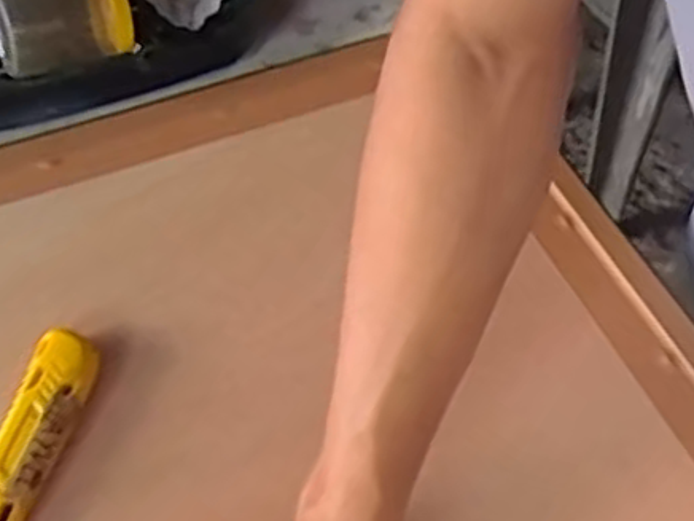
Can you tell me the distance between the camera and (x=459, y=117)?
0.370 meters

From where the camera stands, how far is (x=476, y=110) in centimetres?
37.0

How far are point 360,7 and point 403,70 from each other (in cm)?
39.4

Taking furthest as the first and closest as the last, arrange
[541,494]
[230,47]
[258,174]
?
[230,47] > [258,174] > [541,494]

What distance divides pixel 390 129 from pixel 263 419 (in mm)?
199

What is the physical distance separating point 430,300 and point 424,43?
0.334ft

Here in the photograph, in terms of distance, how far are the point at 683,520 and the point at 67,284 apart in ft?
1.208

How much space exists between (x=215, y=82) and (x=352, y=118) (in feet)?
0.360

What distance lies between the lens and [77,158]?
0.645 meters

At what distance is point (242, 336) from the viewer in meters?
0.553

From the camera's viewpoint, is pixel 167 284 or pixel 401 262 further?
pixel 167 284

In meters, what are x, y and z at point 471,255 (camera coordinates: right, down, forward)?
(0.050, -0.002, 0.388)

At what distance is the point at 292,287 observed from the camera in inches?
22.48

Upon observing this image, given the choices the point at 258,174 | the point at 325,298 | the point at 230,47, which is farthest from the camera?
the point at 230,47

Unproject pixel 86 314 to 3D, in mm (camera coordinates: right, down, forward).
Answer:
(-148, 31, 567)

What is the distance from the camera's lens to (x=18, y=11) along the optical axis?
0.634m

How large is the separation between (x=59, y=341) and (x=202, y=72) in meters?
0.241

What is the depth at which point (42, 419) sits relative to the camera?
19.47 inches

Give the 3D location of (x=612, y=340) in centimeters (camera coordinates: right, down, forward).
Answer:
(14.5, 4.4, 52.8)

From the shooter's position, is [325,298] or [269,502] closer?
[269,502]

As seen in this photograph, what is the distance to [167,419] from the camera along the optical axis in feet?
1.695

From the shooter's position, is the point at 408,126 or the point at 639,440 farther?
the point at 639,440

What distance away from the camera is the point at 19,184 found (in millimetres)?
636
